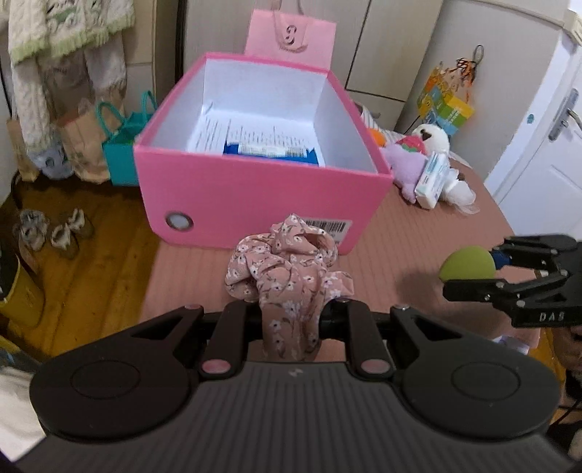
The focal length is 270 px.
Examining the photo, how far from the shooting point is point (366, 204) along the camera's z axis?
0.730 ft

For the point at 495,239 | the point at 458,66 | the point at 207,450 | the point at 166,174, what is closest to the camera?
the point at 207,450

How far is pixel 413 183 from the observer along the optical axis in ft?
1.21

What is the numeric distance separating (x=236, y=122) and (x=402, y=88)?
1077 millimetres

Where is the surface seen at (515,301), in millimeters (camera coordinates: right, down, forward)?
(155, 54, 138)

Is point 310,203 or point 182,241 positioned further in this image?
point 182,241

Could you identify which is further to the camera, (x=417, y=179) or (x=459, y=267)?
(x=417, y=179)

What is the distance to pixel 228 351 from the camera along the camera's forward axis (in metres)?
0.07

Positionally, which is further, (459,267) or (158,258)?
(158,258)

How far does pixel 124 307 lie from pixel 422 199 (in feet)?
3.12

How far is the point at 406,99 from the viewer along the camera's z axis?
1180 millimetres

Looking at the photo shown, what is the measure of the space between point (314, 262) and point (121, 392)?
0.10 metres

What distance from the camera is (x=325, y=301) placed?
0.11 meters

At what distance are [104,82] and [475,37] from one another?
1.53 m

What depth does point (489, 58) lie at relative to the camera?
25.17 inches

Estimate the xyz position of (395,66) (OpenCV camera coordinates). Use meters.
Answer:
(0.468, -0.732, 1.029)

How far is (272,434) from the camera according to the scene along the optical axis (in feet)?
0.13

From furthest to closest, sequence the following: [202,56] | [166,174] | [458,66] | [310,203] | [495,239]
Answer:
1. [458,66]
2. [495,239]
3. [202,56]
4. [310,203]
5. [166,174]

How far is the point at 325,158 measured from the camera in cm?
37.8

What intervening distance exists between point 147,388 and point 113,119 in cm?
118.6

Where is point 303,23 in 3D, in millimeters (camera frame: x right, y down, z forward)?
(36, -730, 784)

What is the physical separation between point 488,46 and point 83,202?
185.8cm

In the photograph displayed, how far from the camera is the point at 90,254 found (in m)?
0.88
